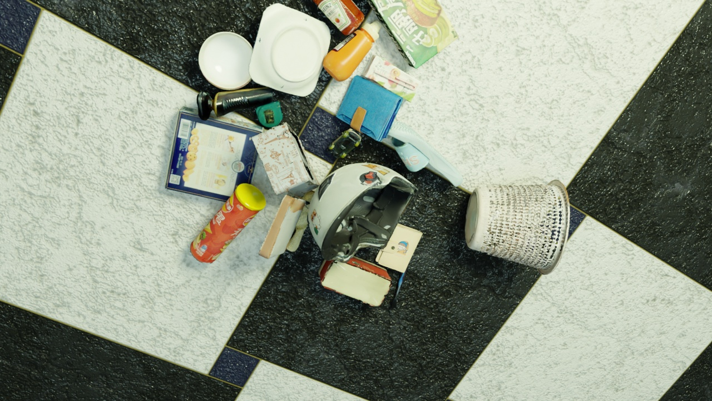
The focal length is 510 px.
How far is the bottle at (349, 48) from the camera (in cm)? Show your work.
Edges: (380, 23), (329, 74)
Actual span ≈ 15.2 cm
Span in the image = √((380 - 329)² + (74 - 23)²) = 72 px
Depth = focal length × actual span / span in the image = 510 × 15.2 / 72 = 107.7 cm
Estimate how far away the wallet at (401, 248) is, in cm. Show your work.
Edges: (407, 226), (388, 268)
Actual span ≈ 11.5 cm
Span in the image = √((407 - 388)² + (268 - 226)²) = 46 px
Depth = focal length × actual span / span in the image = 510 × 11.5 / 46 = 127.5 cm
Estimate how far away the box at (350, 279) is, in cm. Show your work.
Edges: (320, 266), (388, 292)
Actual span ≈ 17.9 cm
Span in the image = √((388 - 320)² + (292 - 266)²) = 73 px
Depth = focal length × actual span / span in the image = 510 × 17.9 / 73 = 125.1 cm
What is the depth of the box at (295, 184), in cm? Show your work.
Edges: (274, 126), (281, 253)
Actual span ≈ 26.6 cm
Span in the image = √((281 - 274)² + (253 - 126)²) = 127 px
Depth = focal length × actual span / span in the image = 510 × 26.6 / 127 = 106.8 cm
